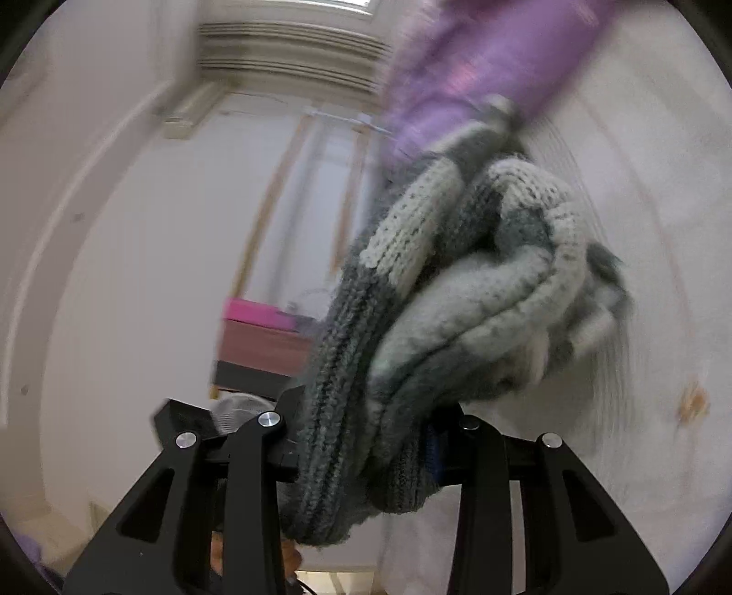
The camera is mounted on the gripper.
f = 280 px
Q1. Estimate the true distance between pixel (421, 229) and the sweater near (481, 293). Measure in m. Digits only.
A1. 0.02

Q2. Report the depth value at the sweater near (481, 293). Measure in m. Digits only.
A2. 0.06

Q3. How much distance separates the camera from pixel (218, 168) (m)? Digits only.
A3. 1.85

